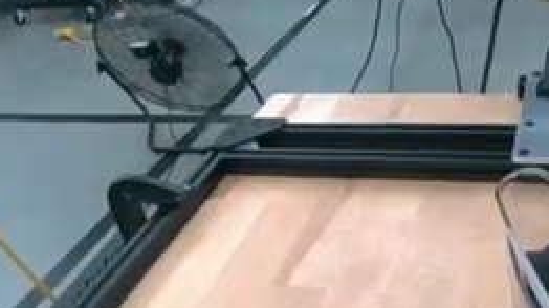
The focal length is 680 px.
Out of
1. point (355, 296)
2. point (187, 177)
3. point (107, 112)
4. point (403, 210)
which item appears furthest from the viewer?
point (107, 112)

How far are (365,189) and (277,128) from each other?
0.458 feet

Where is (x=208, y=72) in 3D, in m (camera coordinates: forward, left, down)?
(2.753, 0.238, -0.306)

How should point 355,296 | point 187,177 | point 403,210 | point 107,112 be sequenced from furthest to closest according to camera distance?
point 107,112 > point 187,177 > point 403,210 > point 355,296

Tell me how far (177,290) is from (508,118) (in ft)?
1.191

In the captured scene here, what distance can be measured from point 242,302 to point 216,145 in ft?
0.760

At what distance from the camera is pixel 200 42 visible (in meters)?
2.678

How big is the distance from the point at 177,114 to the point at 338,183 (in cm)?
234.1

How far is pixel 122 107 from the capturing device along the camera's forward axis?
3.350 m

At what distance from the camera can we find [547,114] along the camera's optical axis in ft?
2.035

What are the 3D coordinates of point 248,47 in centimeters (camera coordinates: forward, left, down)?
(362.3, 11.3, -53.5)

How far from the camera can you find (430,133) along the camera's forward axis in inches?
25.50

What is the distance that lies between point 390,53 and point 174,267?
2.793m

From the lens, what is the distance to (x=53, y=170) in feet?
9.539

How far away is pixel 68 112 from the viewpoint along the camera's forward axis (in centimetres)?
342.3

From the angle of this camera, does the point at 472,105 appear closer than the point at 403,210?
No

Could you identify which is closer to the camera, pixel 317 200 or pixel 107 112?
pixel 317 200

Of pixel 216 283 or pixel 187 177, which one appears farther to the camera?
pixel 187 177

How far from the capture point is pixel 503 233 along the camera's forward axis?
0.516 metres

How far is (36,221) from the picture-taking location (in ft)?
8.408

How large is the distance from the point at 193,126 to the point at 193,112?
15.8 cm

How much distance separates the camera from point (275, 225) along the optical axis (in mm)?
594

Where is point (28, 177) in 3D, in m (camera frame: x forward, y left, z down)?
(2.891, 0.955, 0.104)
